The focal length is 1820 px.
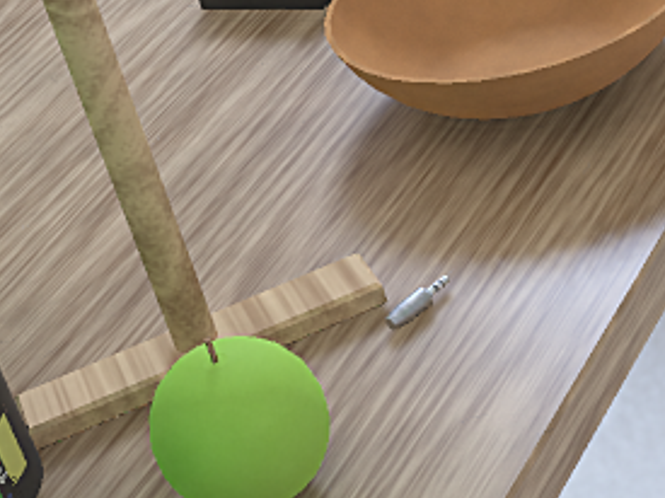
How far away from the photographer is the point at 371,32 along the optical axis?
0.917m

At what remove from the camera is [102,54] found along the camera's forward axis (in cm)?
68.1

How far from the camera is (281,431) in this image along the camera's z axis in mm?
649

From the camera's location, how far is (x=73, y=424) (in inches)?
29.40

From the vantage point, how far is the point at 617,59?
0.813 meters

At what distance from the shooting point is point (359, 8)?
919 mm
